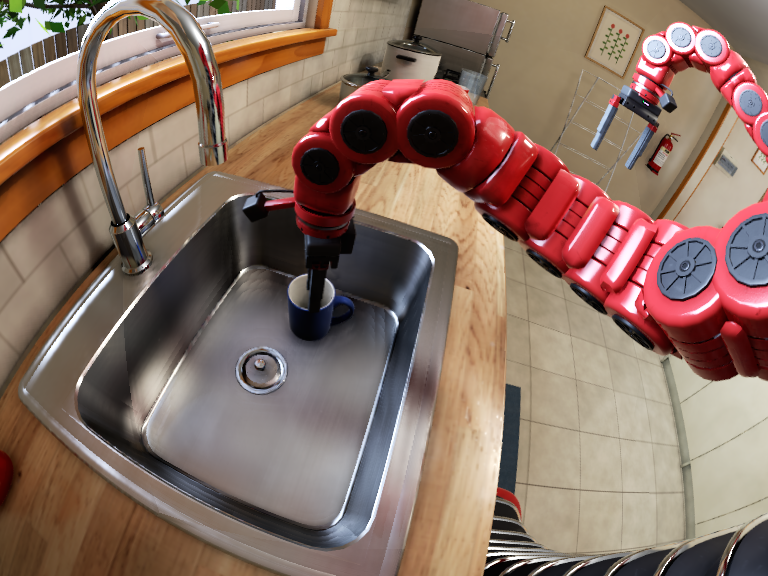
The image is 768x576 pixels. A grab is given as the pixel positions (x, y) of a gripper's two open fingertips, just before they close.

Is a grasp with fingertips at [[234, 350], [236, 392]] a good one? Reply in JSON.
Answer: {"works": false, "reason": "misses"}

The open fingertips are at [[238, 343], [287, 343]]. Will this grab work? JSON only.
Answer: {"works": false, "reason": "misses"}

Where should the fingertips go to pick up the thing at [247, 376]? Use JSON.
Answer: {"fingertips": [[235, 367], [287, 371]]}

